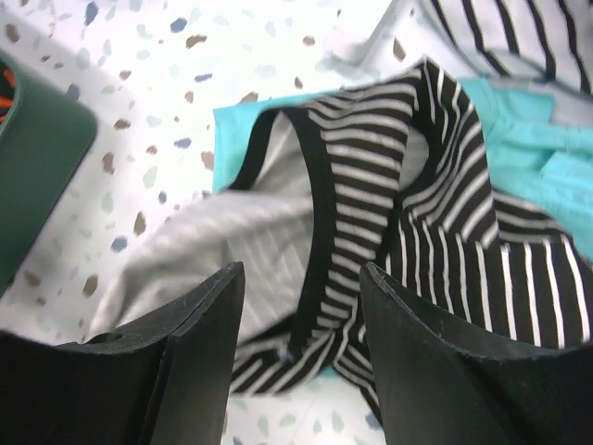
[request] What's the camera depth reading for the point at column 194, row 428? Give it in inches. No need to be exact.
[reply] approx. 3 inches
[request] Camera-to-point at column 79, row 37 range? Give it in inches. No need to be exact.
[reply] approx. 13 inches
[request] camera to the point at column 460, row 48 distance pls
Give it in inches. No need to be exact.
[reply] approx. 10 inches
[request] Work out how far the point at column 29, row 52 is from the camera's viewpoint. Give it in inches. No need to be exact.
[reply] approx. 13 inches
[request] Give me the depth of the point at column 201, row 146. Give it in inches. No need to be exact.
[reply] approx. 12 inches
[request] how far away is the point at column 29, row 52 from the point at column 79, row 37
Give it in inches. No need to be exact.
[reply] approx. 2 inches
